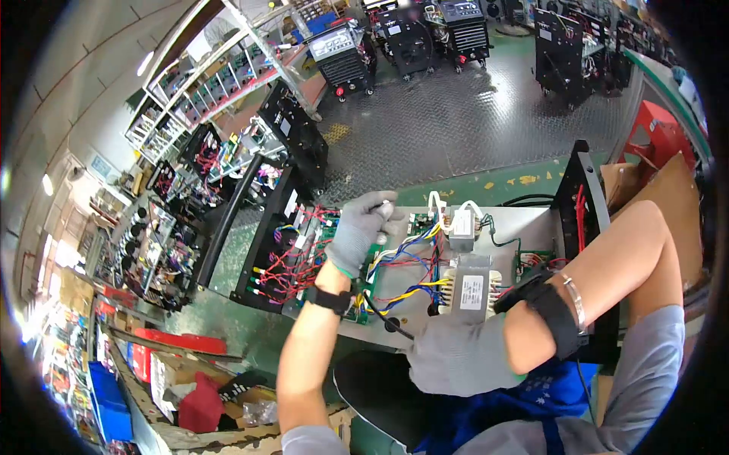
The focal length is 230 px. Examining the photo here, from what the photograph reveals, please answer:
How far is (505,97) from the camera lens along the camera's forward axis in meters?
1.14

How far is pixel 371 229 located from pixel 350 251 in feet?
0.15

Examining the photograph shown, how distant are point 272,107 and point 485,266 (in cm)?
91.9

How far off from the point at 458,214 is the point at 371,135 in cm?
109.8

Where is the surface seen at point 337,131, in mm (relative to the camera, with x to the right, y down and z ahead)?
(-162, -596, 1524)

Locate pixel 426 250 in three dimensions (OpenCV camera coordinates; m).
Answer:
(0.131, 0.064, 0.454)

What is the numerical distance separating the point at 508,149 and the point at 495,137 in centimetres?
11.2

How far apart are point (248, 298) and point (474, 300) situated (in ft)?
1.27

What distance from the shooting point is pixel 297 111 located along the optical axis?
993 millimetres

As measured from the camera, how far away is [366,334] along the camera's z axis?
412 millimetres

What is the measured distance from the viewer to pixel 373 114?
4.787 ft

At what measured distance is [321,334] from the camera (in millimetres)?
278

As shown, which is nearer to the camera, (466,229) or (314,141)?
(466,229)

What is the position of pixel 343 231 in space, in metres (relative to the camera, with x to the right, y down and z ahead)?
(-0.023, 0.019, 0.316)

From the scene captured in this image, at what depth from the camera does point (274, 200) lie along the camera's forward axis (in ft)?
1.42

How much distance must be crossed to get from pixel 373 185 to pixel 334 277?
0.90 metres

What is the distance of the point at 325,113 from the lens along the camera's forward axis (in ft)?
5.59

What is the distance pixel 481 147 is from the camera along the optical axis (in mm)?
1006

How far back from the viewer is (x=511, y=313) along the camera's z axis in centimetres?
14.7

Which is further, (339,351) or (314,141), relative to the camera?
(314,141)
